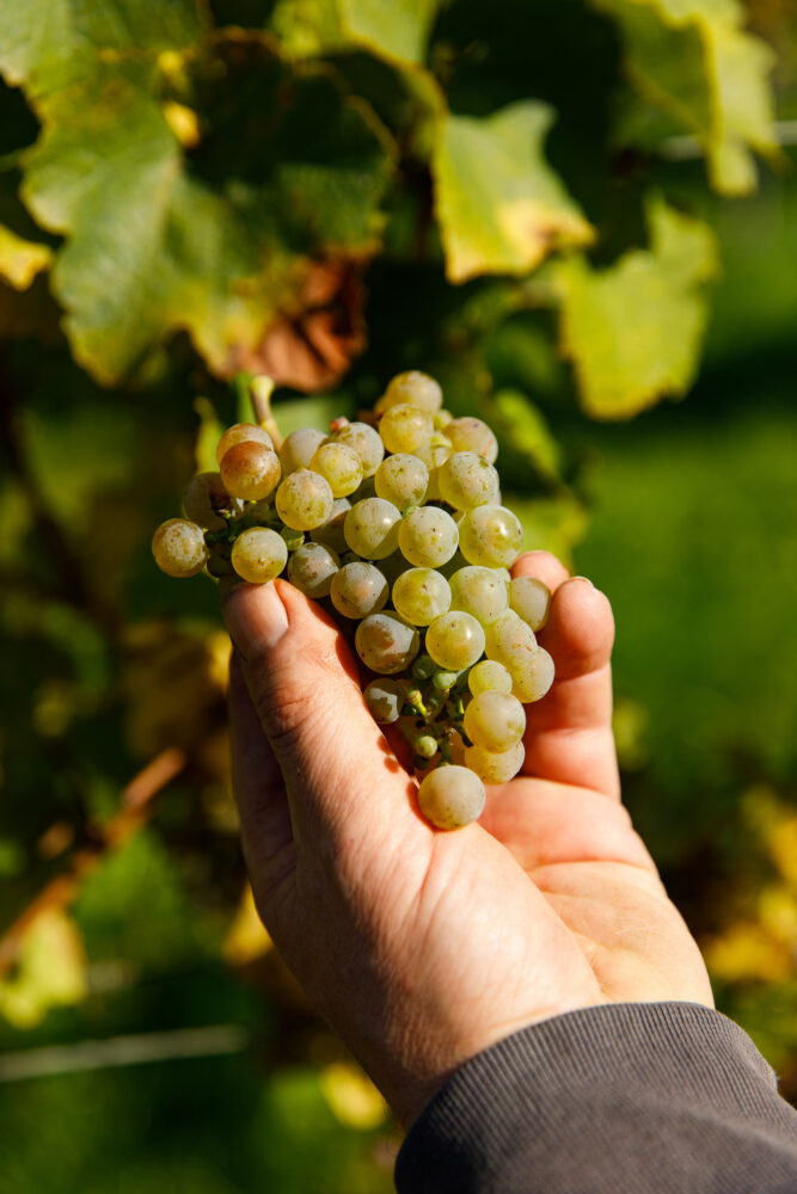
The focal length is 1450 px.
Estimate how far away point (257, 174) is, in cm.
39.2
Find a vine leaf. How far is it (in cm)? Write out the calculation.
Position in the image: (637, 317)
Edges: (594, 414), (682, 216)
Apparent size = √((682 − 594)² + (414 − 216)²) = 217 px
Real size ≈ 6.9 cm
Depth = focal length × real size / apparent size = 1450 × 6.9 / 217 = 46.1 cm
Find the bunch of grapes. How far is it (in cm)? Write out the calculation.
Position in the image: (392, 572)
Edges: (270, 422), (521, 762)
Apparent size = √((521 − 270)² + (762 − 422)²) = 423 px
Real size ≈ 9.9 cm
Depth = focal length × real size / apparent size = 1450 × 9.9 / 423 = 33.9 cm
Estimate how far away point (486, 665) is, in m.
0.333
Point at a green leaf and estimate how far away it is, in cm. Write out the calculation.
Position in the image: (200, 203)
Edges: (53, 275), (375, 124)
Apparent size = √((375 − 53)² + (275 − 124)²) = 356 px
Real size ≈ 9.5 cm
Depth = focal length × real size / apparent size = 1450 × 9.5 / 356 = 38.7 cm
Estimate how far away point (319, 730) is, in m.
0.325
